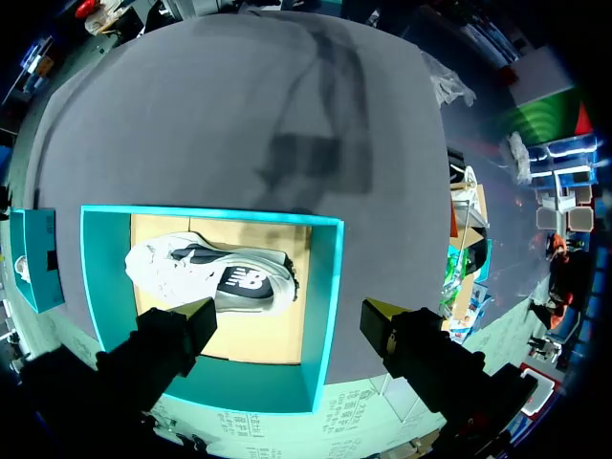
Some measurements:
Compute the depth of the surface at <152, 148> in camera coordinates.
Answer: 30.6 cm.
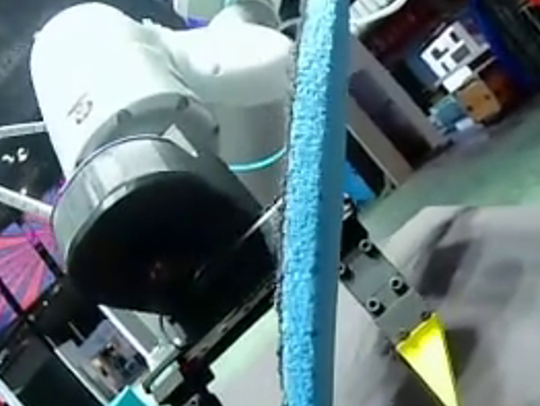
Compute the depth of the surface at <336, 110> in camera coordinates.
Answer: 7.8 cm.
